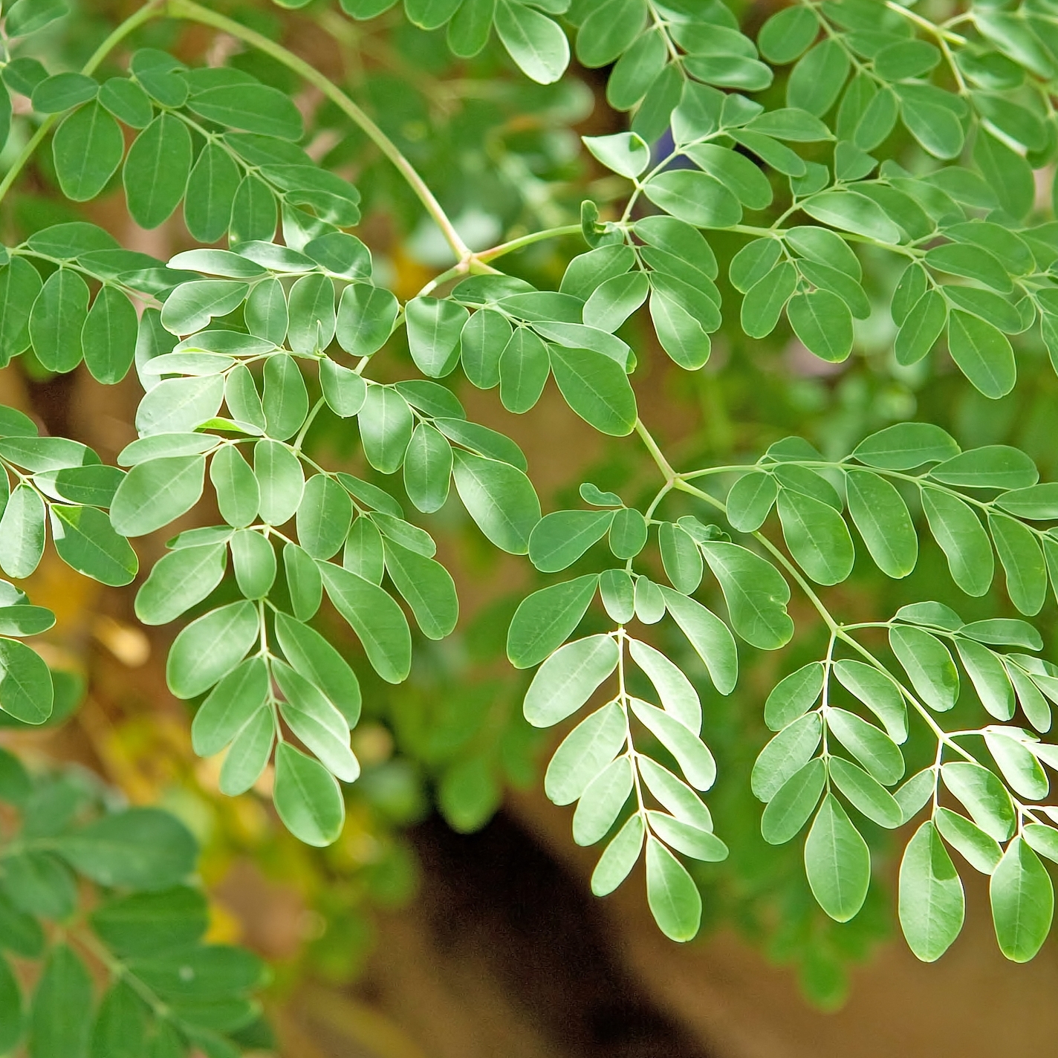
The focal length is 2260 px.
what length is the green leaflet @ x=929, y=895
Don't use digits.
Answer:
seventeen millimetres
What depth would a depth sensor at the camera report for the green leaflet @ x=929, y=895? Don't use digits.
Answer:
two hundred seventy-three millimetres
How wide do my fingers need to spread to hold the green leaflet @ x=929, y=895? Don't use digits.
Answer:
eight millimetres
